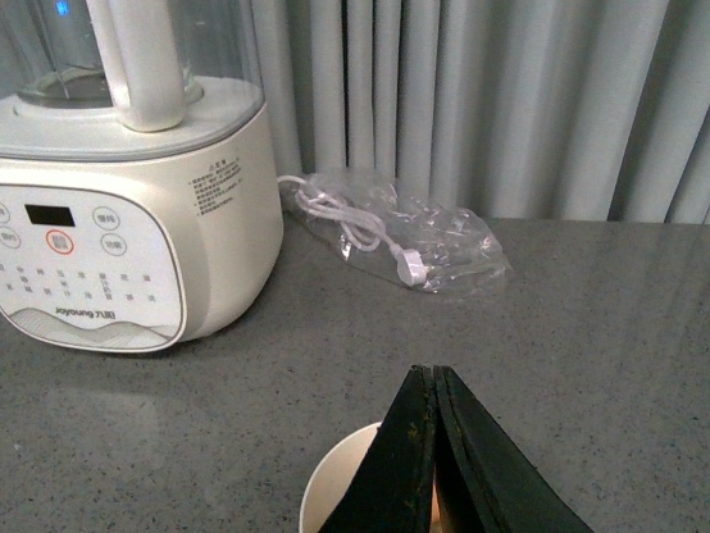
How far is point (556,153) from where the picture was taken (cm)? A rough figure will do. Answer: 60 cm
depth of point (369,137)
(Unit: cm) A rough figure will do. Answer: 58 cm
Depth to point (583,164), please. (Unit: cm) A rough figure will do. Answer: 59 cm
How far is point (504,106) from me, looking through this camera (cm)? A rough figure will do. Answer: 56 cm
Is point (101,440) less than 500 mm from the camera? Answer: yes
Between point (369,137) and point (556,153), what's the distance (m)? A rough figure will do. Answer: 0.23 m
